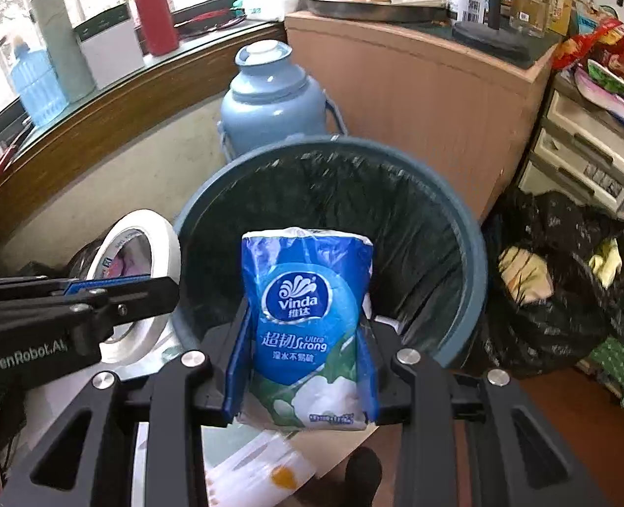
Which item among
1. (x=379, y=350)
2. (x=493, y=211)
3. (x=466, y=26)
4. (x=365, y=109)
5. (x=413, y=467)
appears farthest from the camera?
(x=493, y=211)

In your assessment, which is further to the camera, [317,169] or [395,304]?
[395,304]

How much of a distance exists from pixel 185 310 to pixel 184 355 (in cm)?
15.4

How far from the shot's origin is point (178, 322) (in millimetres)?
204

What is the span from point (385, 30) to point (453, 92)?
11.8cm

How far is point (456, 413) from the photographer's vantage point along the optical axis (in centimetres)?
6.9

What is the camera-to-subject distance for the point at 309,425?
0.09 metres

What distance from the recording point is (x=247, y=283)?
0.11m

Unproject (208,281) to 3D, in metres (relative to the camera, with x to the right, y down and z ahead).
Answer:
(-0.102, 0.029, 0.288)

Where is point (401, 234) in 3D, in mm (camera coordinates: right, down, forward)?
(103, -21, 340)

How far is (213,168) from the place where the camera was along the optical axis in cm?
55.8

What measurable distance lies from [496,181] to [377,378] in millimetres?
362

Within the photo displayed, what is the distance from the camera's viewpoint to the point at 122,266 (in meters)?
0.42

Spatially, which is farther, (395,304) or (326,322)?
(395,304)

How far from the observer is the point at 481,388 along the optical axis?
0.225ft

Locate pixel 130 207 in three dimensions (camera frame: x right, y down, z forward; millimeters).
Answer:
(-326, -78, 473)

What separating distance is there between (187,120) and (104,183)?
0.18 m

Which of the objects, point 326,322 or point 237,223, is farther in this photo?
point 237,223

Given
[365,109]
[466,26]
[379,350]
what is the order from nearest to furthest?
[379,350] → [466,26] → [365,109]

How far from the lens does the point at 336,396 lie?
91 millimetres

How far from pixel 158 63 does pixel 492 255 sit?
2.392 feet

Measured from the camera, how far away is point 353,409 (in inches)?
3.53

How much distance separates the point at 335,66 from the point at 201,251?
34.4 centimetres
